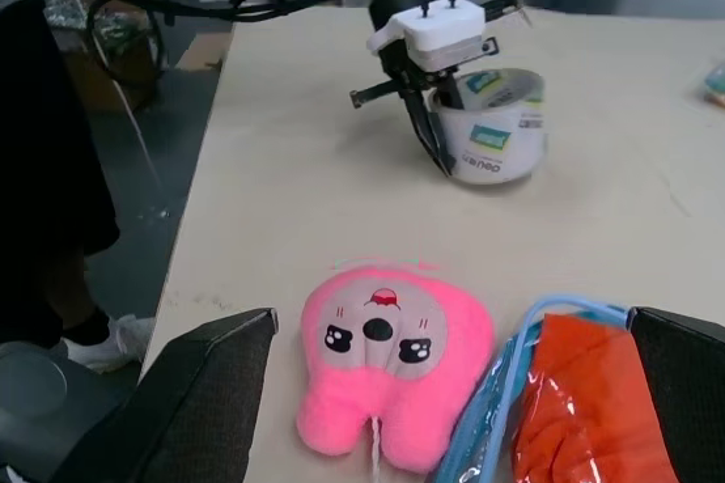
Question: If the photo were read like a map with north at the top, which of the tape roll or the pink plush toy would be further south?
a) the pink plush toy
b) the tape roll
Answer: a)

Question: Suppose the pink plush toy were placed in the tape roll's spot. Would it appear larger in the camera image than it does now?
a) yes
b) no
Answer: b)

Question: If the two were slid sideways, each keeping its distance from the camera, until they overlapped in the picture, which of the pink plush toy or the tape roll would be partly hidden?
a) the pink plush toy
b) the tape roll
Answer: b)

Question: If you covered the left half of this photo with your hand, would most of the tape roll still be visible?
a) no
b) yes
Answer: b)

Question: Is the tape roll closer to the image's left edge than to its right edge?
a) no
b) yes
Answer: a)

